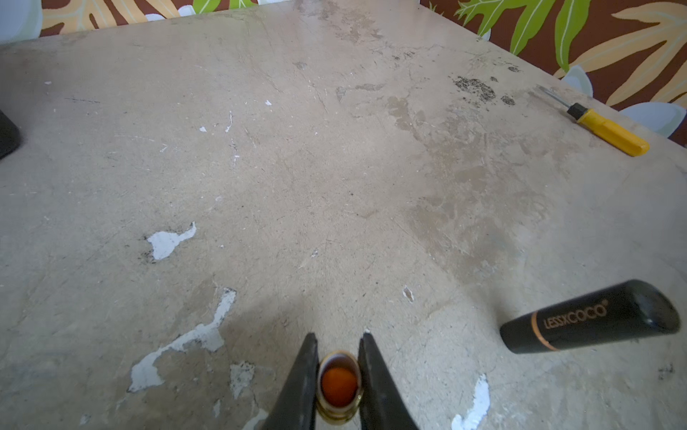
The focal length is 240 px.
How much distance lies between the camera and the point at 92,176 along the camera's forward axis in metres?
0.19

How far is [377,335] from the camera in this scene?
15.1 centimetres

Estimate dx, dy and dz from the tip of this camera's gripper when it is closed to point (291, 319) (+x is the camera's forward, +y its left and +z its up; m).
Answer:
(0.055, 0.031, -0.012)

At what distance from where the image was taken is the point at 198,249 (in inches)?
6.56

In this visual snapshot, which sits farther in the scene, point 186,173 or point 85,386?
point 186,173

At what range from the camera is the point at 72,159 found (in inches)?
7.63

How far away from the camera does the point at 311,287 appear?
0.16 metres

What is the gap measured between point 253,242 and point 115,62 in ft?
0.91

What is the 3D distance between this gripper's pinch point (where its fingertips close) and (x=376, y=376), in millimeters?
27

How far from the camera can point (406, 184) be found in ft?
0.73

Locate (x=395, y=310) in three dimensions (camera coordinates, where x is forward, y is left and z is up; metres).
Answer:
(0.160, -0.036, -0.062)

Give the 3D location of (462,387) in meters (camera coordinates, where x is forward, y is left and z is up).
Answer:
(0.141, -0.071, -0.097)

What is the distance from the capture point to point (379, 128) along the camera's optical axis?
26.0 centimetres

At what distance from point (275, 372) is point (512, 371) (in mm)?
144

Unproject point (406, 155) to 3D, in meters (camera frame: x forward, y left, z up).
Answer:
(0.242, -0.066, 0.053)

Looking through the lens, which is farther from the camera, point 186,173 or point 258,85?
point 258,85

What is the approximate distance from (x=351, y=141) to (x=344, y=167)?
0.117 ft

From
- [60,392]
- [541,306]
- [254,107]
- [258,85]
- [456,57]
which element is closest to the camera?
[60,392]

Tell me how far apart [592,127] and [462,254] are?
278 millimetres

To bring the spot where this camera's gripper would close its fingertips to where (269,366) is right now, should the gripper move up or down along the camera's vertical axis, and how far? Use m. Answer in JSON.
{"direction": "down", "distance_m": 0.031}

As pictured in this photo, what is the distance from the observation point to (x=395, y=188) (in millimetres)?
218

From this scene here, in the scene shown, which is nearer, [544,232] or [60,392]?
[60,392]

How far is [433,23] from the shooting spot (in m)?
0.44

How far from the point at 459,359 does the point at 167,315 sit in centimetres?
17.9

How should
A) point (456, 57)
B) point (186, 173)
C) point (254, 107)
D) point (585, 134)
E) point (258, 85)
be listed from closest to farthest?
point (186, 173)
point (254, 107)
point (258, 85)
point (585, 134)
point (456, 57)

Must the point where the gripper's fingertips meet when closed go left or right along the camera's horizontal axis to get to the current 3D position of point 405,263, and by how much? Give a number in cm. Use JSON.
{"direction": "right", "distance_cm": 4.8}

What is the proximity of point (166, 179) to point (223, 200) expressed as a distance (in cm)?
5.1
